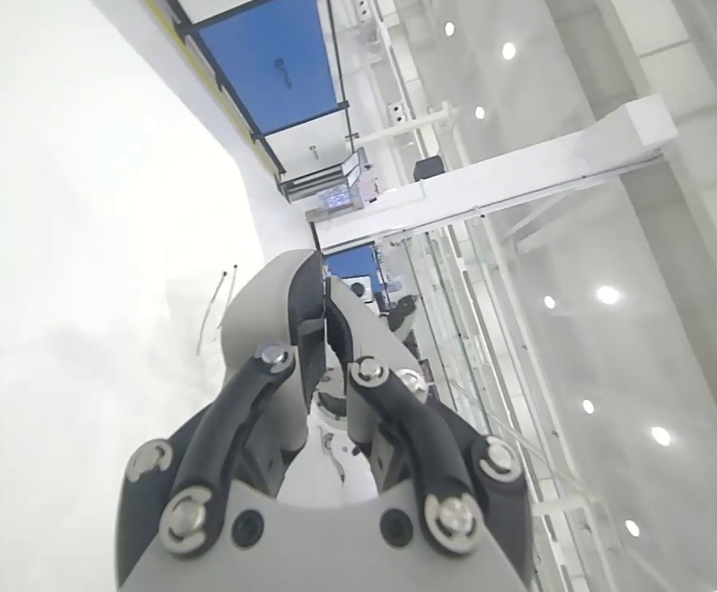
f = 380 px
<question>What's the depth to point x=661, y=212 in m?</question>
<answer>roughly 2.96 m</answer>
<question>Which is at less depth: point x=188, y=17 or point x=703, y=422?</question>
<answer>point x=188, y=17</answer>
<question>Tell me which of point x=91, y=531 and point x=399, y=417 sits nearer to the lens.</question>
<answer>point x=399, y=417</answer>
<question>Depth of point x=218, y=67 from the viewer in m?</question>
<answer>roughly 2.13 m</answer>
